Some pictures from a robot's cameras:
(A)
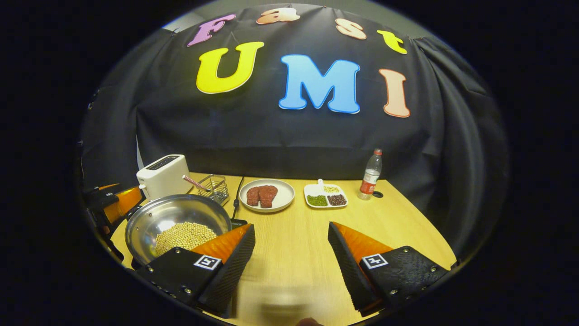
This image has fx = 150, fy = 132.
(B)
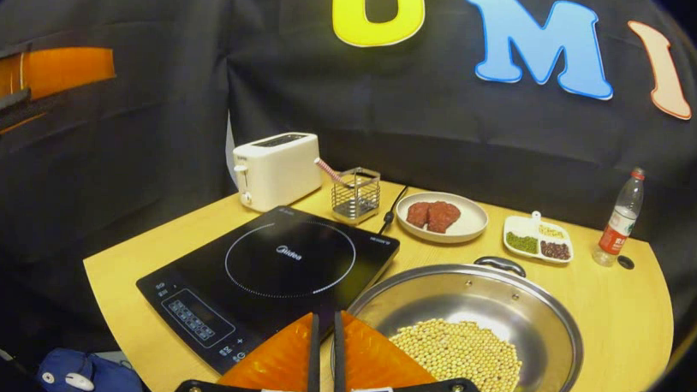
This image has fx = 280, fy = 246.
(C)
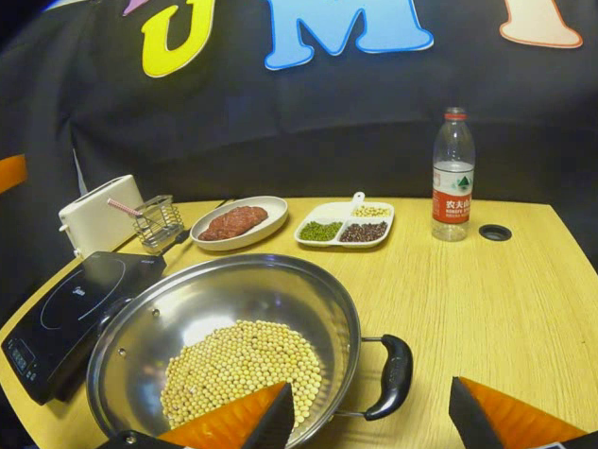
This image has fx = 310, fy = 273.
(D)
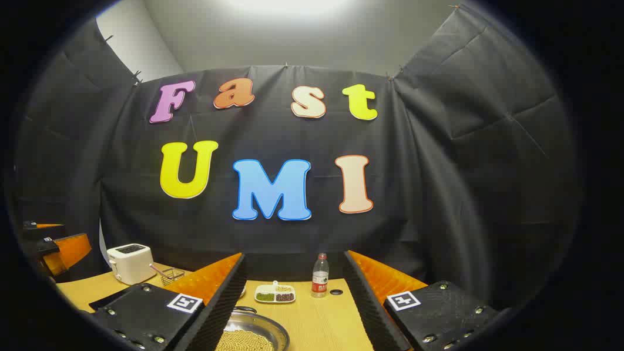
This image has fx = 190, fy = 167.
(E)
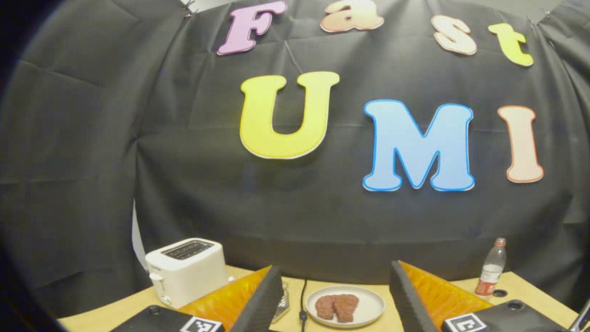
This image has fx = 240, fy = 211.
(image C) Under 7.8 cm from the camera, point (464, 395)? no
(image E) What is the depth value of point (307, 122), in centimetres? 74.5
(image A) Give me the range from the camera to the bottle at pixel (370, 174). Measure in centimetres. 47.8
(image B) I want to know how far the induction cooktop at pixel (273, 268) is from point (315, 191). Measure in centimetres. 41.8
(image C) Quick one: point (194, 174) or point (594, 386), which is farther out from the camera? point (194, 174)
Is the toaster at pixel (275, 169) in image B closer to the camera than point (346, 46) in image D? yes
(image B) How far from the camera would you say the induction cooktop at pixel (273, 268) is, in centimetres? 36.7
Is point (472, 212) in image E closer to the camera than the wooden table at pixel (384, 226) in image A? no
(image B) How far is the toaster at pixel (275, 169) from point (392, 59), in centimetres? 46.7
